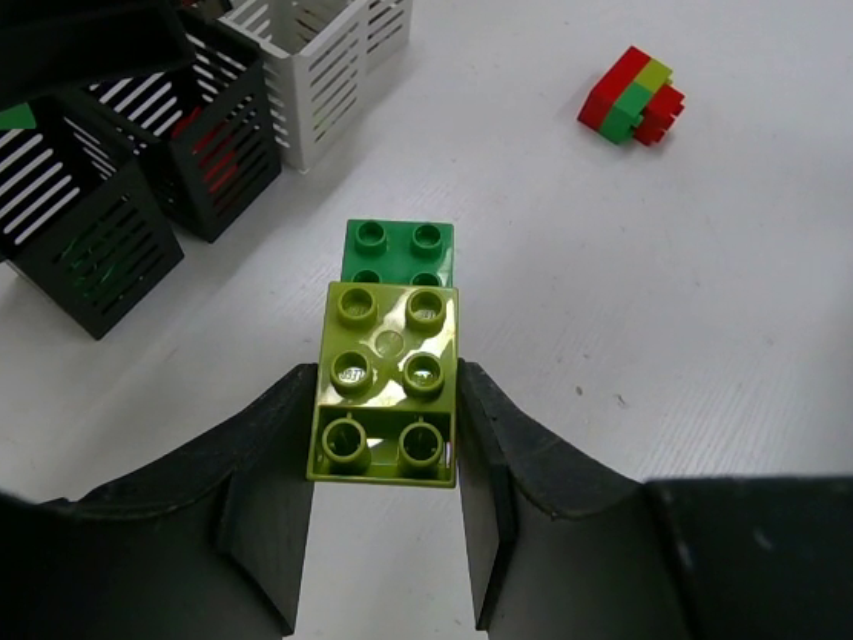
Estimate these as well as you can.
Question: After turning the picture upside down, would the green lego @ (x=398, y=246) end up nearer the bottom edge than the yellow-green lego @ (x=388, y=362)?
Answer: Yes.

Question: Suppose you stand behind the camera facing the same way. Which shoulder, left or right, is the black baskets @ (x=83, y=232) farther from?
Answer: Right.

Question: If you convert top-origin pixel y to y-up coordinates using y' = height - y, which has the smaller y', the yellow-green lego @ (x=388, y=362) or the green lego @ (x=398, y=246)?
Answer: The yellow-green lego.

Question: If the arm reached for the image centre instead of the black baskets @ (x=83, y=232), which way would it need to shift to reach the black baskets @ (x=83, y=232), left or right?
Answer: Left.

